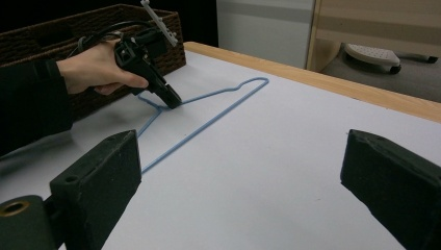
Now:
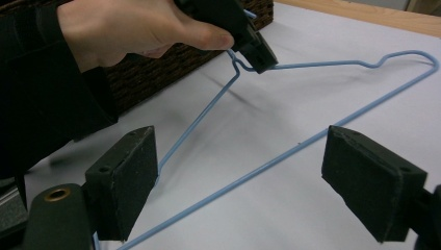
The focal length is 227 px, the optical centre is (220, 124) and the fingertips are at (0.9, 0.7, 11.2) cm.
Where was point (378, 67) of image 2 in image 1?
[237, 89]
